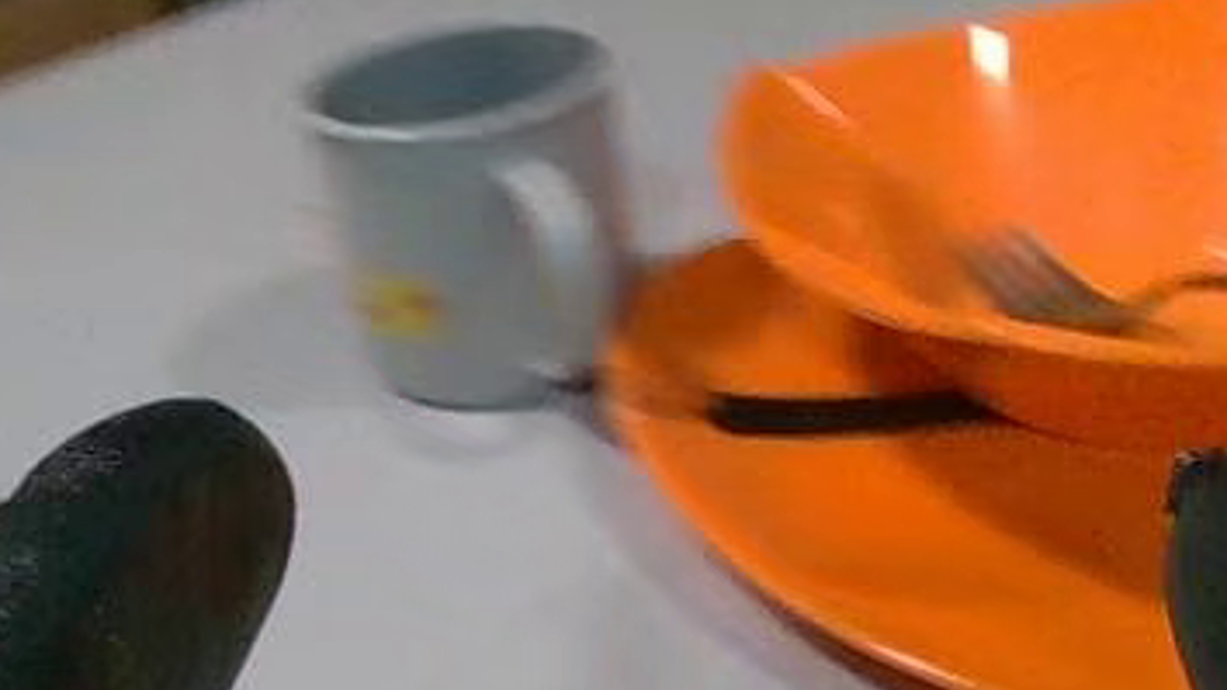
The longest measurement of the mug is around 10.5 centimeters.
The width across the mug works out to 7.3 centimeters.
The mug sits 32.6 centimeters from the camera.
